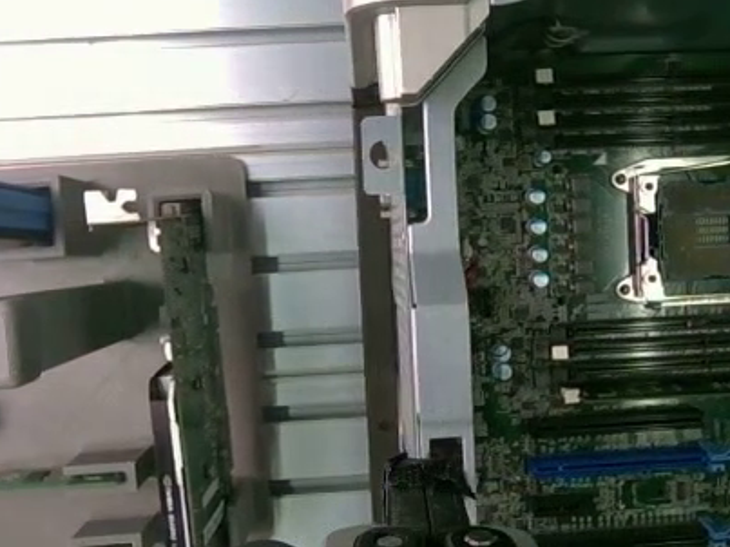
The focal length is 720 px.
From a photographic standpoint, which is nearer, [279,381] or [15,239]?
[15,239]

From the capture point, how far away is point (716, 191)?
0.35m

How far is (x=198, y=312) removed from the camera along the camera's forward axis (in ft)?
1.07

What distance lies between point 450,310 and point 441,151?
5.1 centimetres

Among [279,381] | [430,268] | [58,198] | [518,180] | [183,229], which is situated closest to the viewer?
[430,268]

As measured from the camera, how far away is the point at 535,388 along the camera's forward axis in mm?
360

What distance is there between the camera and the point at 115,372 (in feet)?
1.23

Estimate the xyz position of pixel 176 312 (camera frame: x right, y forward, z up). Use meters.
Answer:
(-0.078, 0.300, -0.016)

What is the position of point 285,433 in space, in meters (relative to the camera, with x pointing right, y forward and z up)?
(-0.042, 0.382, -0.085)

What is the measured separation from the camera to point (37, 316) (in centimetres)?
25.3

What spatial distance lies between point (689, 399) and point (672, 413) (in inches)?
0.46

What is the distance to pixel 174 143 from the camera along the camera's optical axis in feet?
1.23

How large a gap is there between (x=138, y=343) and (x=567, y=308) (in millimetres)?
222

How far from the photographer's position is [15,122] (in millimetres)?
376

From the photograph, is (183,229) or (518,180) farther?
(518,180)

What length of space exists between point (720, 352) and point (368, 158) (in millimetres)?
237

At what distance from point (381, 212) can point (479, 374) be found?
9.5 centimetres

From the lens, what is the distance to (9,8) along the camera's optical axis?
0.37 metres

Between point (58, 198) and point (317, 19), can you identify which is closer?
point (58, 198)

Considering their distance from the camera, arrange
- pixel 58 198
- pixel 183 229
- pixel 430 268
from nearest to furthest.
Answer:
1. pixel 430 268
2. pixel 183 229
3. pixel 58 198

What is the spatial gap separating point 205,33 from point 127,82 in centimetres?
4.8

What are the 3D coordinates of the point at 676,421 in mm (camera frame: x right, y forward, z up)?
(159, 357, -75)

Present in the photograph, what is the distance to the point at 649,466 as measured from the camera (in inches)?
14.12
